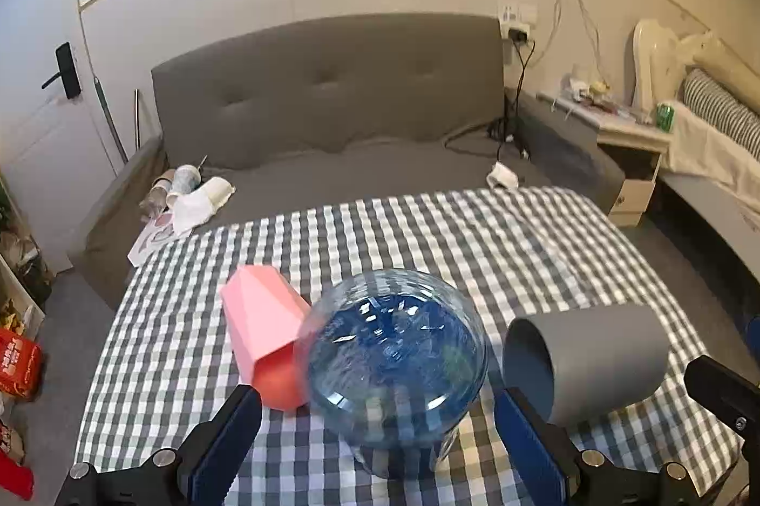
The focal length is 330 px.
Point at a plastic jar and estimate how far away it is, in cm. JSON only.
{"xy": [394, 357], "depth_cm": 10.7}
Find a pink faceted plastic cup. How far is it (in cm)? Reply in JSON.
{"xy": [263, 325], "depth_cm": 18.3}
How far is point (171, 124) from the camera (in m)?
0.828
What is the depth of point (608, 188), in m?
0.625
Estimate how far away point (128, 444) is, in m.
0.184
